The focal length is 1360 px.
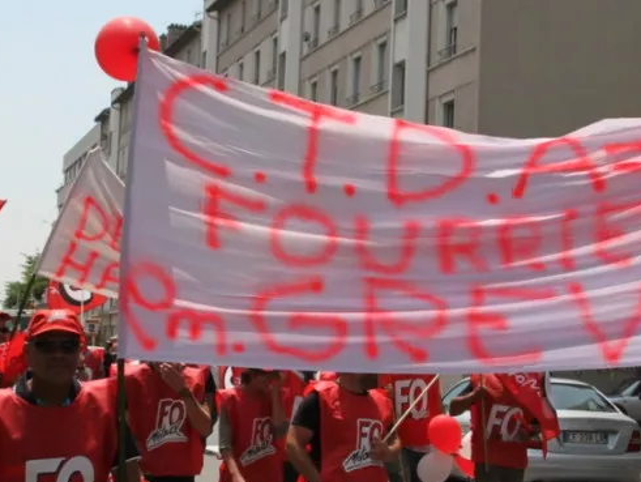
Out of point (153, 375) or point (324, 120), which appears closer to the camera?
point (324, 120)

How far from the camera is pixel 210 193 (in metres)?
4.29

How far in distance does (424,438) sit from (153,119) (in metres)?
6.10

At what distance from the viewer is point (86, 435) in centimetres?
457

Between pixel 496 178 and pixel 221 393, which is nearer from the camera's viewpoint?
pixel 496 178

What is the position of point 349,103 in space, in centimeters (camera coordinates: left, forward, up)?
(-100, 4823, 482)

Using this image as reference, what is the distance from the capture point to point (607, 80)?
129ft

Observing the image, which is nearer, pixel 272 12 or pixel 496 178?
pixel 496 178

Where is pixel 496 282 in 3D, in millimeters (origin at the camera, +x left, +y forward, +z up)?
(-538, 4185, -129)

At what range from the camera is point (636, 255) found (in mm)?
4224

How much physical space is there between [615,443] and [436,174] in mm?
12019

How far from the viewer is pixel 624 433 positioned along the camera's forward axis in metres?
15.8

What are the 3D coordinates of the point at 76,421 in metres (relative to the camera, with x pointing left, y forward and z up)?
(0.83, 4.56, -0.61)

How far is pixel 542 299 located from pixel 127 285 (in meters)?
1.25

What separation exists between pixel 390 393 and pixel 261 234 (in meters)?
6.74

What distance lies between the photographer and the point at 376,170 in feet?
14.5

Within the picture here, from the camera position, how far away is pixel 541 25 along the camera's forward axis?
1511 inches

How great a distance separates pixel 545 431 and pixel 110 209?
3.47 metres

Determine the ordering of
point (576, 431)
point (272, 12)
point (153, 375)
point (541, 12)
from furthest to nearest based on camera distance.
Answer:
point (272, 12) → point (541, 12) → point (576, 431) → point (153, 375)

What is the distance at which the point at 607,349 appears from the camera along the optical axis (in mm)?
3961

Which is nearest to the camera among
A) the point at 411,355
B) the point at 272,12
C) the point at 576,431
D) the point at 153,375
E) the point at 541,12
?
the point at 411,355

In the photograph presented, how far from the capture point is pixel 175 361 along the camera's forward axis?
3.90 meters

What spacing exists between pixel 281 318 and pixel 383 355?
0.33 m
